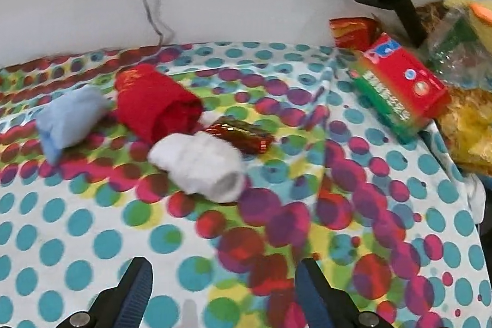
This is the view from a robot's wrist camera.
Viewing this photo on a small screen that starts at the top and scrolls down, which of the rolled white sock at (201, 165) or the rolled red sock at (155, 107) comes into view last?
The rolled white sock
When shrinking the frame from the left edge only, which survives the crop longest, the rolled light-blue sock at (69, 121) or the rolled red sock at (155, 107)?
The rolled red sock
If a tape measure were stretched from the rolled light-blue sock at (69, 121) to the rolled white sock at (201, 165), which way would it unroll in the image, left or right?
Right
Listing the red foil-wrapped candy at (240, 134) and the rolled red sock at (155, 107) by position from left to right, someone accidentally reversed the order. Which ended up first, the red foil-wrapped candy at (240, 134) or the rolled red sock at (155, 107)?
The red foil-wrapped candy
